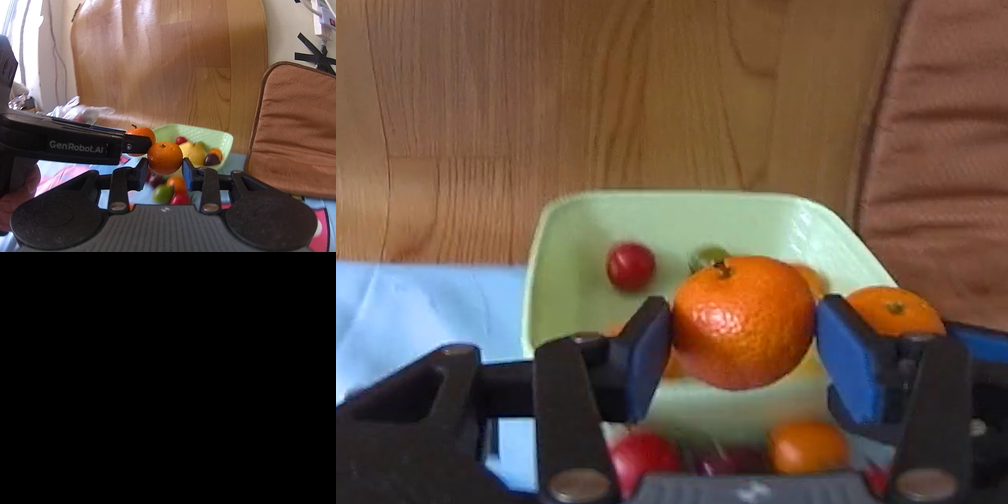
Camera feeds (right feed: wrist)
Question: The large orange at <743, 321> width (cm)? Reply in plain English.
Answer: Roughly 3.7 centimetres.

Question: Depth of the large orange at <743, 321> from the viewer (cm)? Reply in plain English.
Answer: Its depth is about 14.1 centimetres.

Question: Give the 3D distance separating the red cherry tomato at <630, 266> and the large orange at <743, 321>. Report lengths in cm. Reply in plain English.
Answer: Somewhere around 19.0 centimetres.

